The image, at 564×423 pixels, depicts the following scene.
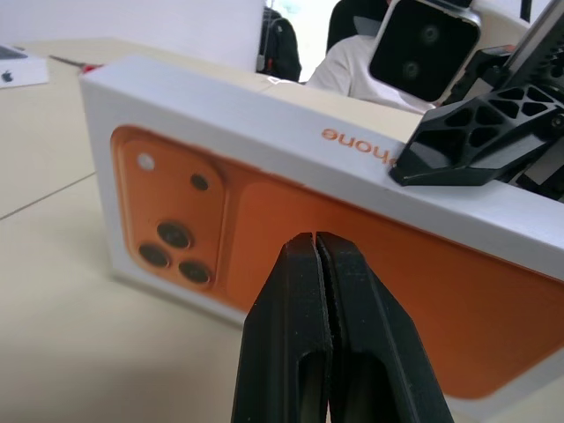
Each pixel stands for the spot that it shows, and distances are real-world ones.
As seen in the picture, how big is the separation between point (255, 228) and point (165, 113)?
0.048 metres

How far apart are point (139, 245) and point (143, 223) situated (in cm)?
1.5

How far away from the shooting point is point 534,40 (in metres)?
0.124

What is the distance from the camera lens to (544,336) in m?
0.111

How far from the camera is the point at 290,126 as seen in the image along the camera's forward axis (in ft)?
0.365

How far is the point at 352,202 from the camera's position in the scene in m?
0.104

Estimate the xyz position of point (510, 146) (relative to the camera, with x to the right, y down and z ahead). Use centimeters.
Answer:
(7.0, -2.1, 10.7)

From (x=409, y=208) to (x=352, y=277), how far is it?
3.9 cm

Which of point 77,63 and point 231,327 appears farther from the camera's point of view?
point 77,63

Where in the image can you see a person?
[352, 62]

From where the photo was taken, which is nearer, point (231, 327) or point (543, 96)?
point (543, 96)

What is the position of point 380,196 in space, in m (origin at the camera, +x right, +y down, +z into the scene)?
(0.028, -0.005, 0.100)

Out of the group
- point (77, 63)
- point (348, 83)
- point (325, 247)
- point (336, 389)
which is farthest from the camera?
point (348, 83)

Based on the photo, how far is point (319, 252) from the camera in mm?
89

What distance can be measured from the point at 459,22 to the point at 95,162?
0.165 m

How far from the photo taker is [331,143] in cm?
10.8

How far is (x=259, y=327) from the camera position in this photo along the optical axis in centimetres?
6.3

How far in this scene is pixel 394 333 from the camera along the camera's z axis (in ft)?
0.200
